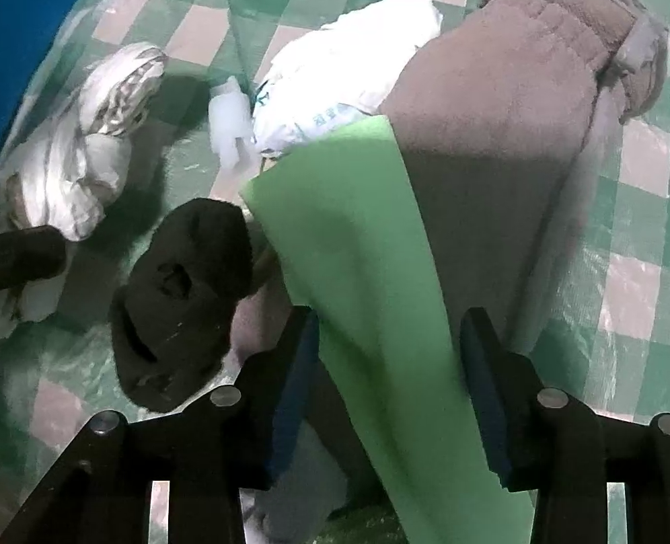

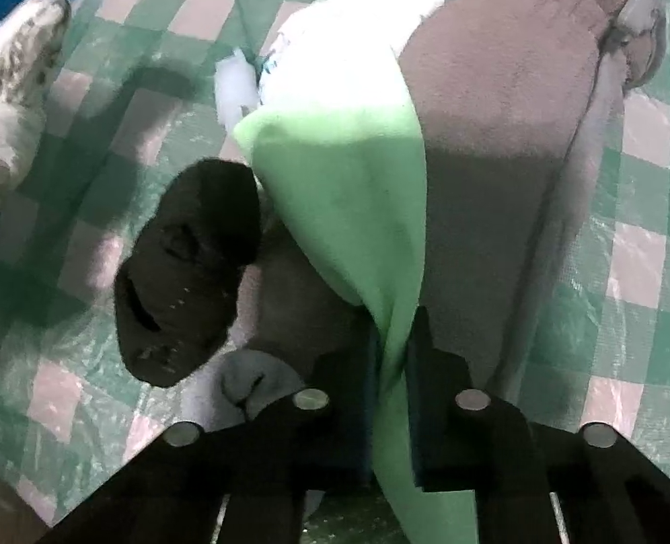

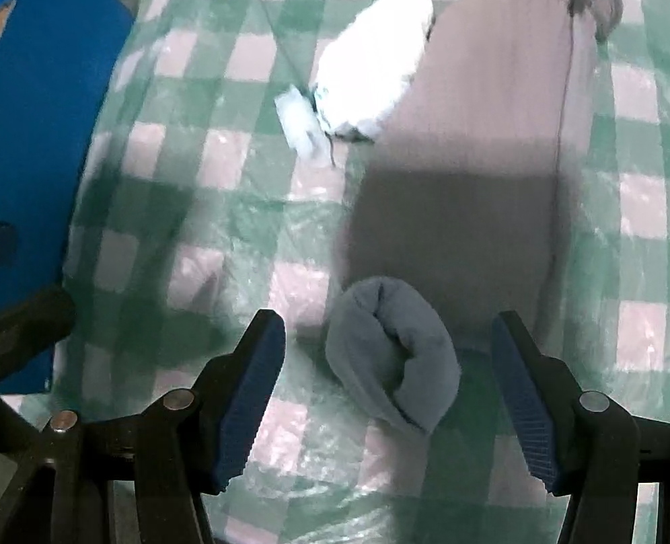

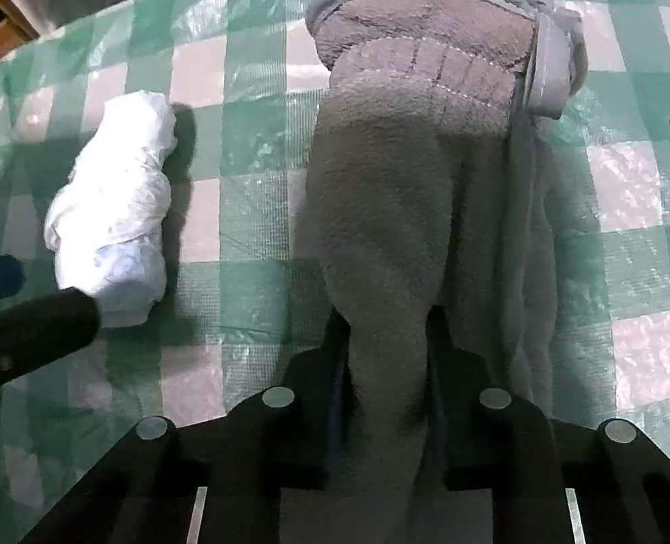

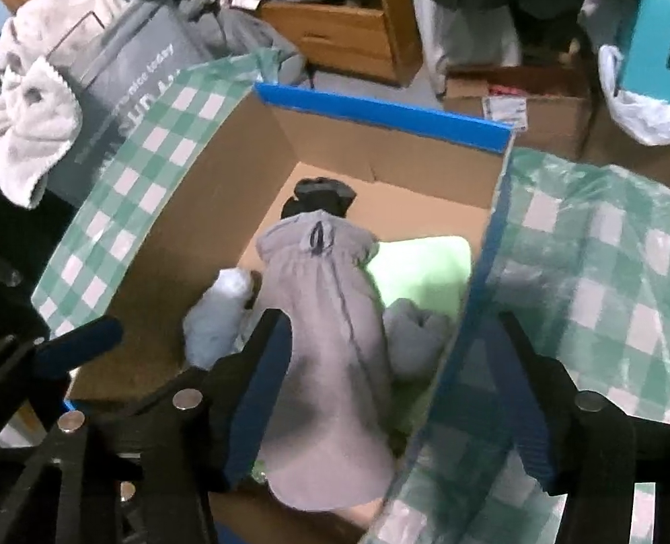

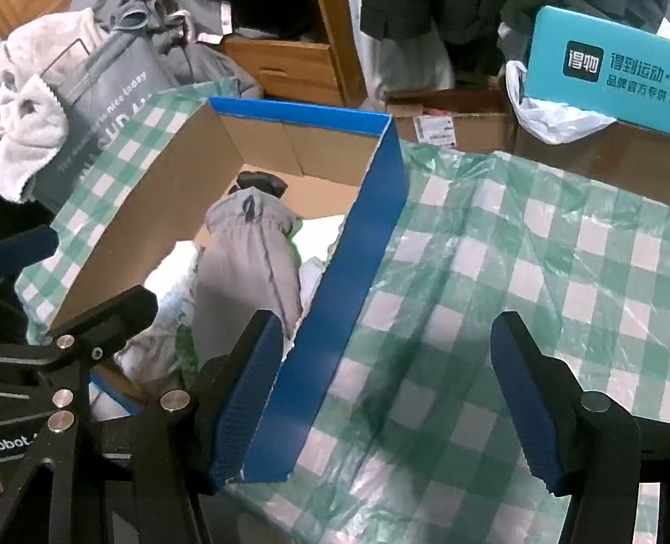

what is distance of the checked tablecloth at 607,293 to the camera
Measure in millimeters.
Close to 320 mm.

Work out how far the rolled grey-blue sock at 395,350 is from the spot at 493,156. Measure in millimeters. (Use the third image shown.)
roughly 90 mm

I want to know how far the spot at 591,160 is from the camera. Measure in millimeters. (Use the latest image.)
Looks like 555 mm.

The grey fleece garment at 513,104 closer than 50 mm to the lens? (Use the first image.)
no

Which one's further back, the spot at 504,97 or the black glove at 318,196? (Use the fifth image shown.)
That's the spot at 504,97.

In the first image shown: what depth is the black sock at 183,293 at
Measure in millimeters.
121 mm.

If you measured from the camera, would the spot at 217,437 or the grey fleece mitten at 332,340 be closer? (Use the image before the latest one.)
Going with the spot at 217,437.

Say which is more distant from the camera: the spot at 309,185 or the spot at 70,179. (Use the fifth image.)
The spot at 70,179, I'd say.

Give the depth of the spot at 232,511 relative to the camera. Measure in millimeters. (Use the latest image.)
419 mm from the camera.

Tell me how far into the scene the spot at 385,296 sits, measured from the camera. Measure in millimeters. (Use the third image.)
I'd estimate 161 mm.

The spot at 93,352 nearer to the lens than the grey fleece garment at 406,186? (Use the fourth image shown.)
no

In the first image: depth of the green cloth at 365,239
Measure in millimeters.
Around 109 mm.

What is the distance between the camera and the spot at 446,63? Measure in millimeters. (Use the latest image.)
The camera is 807 mm from the spot at 446,63.

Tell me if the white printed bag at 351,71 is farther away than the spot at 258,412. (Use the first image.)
yes

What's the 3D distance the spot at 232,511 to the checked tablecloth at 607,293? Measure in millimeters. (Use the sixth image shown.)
The distance is about 464 mm.

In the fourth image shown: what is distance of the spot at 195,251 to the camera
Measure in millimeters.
About 164 mm from the camera.

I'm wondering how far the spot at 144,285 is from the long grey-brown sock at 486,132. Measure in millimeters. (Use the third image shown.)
Roughly 197 mm in a straight line.

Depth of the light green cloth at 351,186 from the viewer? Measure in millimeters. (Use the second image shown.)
Around 108 mm.

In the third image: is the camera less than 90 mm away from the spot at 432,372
no

